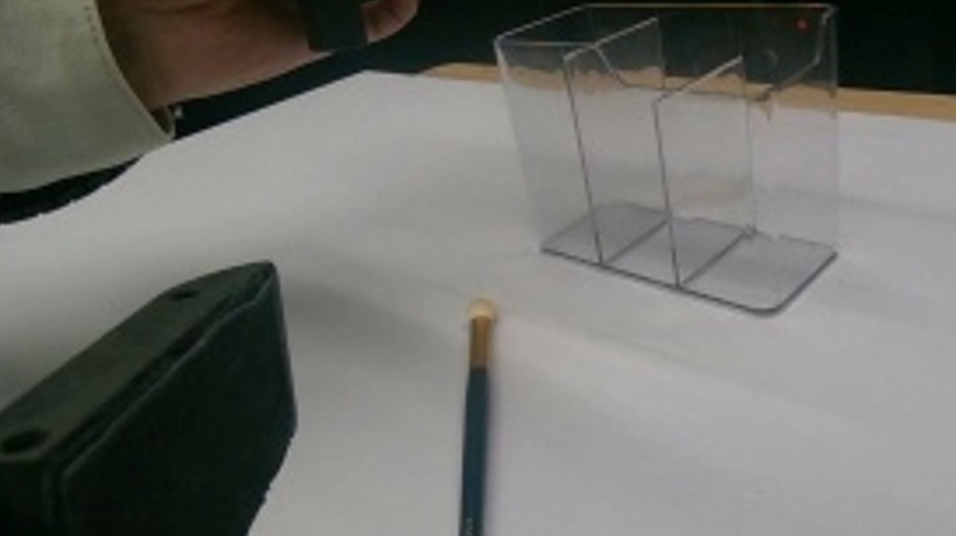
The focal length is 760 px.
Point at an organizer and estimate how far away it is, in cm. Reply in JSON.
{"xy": [670, 99], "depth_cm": 26.8}
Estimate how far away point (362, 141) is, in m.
0.562
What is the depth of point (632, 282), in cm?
32.7
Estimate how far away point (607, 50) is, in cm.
31.1
